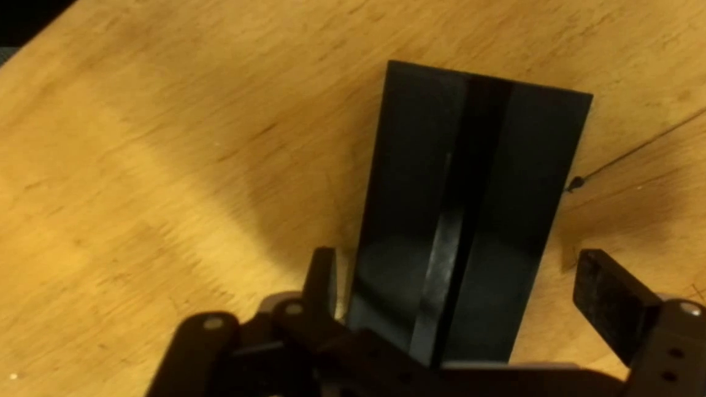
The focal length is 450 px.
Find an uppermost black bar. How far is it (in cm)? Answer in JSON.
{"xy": [478, 134], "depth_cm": 13.8}
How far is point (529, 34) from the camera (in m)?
0.148
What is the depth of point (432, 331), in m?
0.161
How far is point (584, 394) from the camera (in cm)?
8.8
